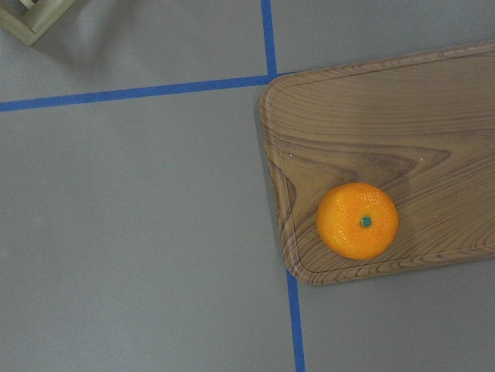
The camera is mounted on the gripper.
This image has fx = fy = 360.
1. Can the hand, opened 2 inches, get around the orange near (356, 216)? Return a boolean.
false
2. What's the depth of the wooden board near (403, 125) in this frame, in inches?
approximately 14.4 inches
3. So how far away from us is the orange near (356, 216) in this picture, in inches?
approximately 12.5 inches
